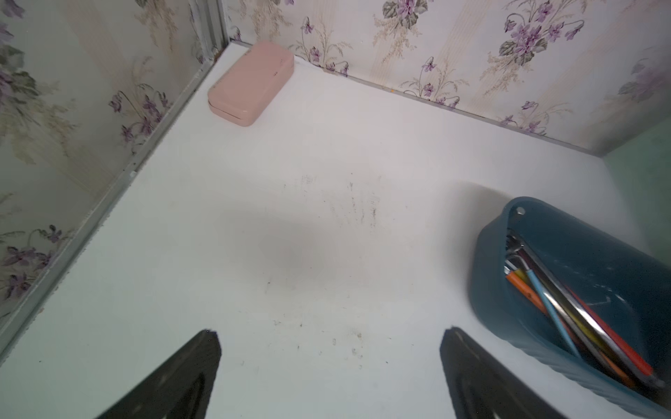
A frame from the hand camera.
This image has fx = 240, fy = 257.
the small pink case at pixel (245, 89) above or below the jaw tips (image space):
above
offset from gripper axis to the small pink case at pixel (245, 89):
left by 125 mm; up by 76 mm
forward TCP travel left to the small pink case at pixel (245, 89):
317 mm
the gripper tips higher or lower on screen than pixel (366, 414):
higher
